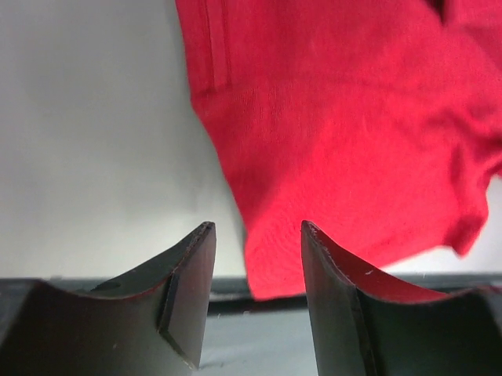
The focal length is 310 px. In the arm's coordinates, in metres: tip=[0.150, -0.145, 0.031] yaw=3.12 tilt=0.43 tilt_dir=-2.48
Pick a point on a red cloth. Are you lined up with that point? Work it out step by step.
Red cloth: pixel (349, 113)
Spot straight below the gripper: (245, 205)
Error right in the image ≈ 0.053 m
Error up in the image ≈ 0.045 m
Image right, in the arm's axes = (cos(yaw), sin(yaw)) = (cos(3.12), sin(3.12)) = (-1.000, 0.022)
Image up, in the arm's axes = (-sin(yaw), cos(yaw)) = (-0.022, -1.000)
Move = error right × image right + error up × image up = 0.053 × (-1.000, 0.022) + 0.045 × (-0.022, -1.000) = (-0.054, -0.044) m
New position = tip + move = (0.150, -0.145) + (-0.054, -0.044) = (0.096, -0.189) m
Distance to move = √((-0.054)² + (-0.044)²) = 0.070 m
Lined up (within 0.02 m)? 0.070 ≥ 0.02, so no
